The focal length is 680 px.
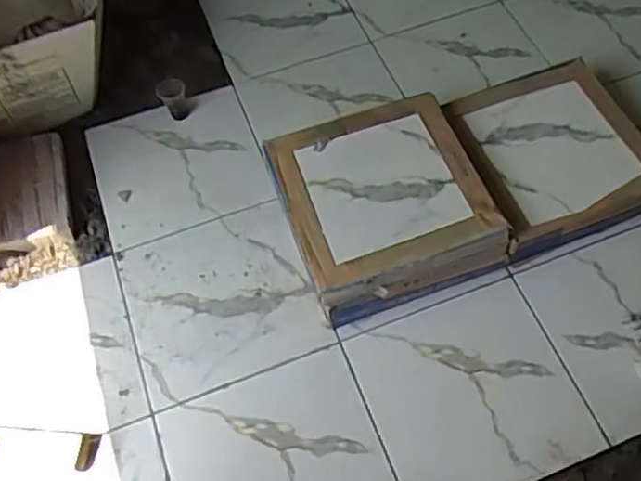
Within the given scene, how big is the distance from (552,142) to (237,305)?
81.5 cm

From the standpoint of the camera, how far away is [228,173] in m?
1.72

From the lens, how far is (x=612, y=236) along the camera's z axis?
1.49 m

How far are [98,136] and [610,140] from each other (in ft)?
4.20

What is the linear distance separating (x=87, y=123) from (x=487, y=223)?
3.623ft

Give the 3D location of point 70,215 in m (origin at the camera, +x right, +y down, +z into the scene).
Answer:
(-0.602, -0.059, 1.680)

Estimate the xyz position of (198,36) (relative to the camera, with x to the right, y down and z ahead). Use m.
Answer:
(-0.368, -0.614, 2.083)

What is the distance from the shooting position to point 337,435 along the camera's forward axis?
52.82 inches

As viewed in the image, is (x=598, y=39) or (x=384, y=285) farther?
(x=598, y=39)

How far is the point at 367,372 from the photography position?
4.568 ft

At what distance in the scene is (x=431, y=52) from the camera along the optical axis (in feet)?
6.22

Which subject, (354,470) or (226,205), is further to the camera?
(226,205)

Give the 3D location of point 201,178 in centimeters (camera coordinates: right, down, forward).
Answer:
(-29.5, -15.4, 172.2)

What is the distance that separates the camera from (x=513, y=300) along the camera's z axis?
144.4 cm

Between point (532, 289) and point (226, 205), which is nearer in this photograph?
point (532, 289)

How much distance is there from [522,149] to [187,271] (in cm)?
82.5

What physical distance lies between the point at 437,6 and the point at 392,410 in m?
1.28

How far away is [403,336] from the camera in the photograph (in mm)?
1423

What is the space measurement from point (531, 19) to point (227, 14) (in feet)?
2.96

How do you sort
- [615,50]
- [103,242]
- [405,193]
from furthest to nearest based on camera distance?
[615,50] → [103,242] → [405,193]

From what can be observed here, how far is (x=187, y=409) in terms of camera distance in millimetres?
1392

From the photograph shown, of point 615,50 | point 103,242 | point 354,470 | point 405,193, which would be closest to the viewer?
point 354,470

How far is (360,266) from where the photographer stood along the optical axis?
134.2 centimetres
